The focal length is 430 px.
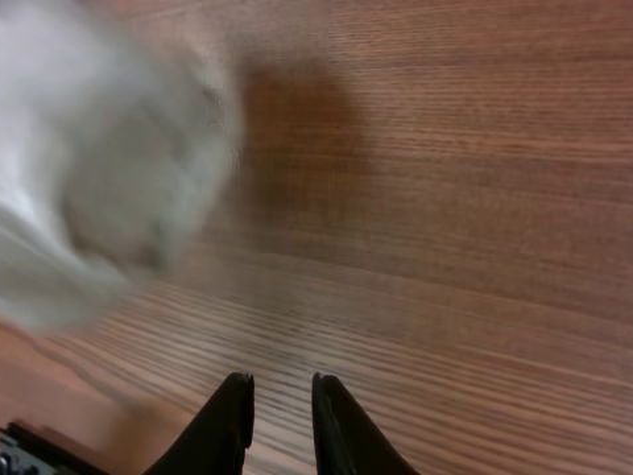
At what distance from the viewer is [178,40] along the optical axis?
0.335 m

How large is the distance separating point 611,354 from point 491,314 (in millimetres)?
63

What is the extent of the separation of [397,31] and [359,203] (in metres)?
0.111

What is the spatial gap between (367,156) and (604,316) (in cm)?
16.4

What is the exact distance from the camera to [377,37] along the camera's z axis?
27.6cm

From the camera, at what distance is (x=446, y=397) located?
0.288m

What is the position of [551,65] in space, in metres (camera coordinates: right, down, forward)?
(0.128, -0.094, 0.243)

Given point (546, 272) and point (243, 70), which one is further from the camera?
point (243, 70)

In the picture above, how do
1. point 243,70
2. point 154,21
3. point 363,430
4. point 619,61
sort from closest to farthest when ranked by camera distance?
point 363,430, point 619,61, point 243,70, point 154,21

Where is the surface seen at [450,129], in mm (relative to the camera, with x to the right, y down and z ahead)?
(81, -65, 266)

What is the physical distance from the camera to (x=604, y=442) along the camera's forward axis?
25.6cm

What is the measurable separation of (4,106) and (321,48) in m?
0.195

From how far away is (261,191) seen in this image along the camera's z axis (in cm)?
32.3

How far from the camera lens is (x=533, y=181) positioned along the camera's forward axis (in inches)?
9.96

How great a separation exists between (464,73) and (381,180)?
79 mm

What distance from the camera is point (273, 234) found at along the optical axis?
32.3 cm

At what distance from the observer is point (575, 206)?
24.7 cm

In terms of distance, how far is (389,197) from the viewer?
0.286m

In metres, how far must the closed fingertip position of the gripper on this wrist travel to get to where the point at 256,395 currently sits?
0.274

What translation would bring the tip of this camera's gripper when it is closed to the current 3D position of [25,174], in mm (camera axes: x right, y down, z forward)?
(-119, -62, 81)

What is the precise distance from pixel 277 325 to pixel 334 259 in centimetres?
7.3

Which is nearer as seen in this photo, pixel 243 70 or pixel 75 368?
pixel 243 70

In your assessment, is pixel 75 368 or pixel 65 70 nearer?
pixel 65 70

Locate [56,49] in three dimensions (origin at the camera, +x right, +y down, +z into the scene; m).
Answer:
(-0.113, -0.082, 0.176)

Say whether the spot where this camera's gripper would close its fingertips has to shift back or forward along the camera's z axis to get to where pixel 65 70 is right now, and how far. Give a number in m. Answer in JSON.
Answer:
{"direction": "forward", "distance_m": 0.083}

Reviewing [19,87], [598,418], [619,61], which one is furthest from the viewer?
[598,418]

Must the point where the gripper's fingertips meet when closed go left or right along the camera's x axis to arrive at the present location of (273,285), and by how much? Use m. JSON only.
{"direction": "left", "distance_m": 0.026}
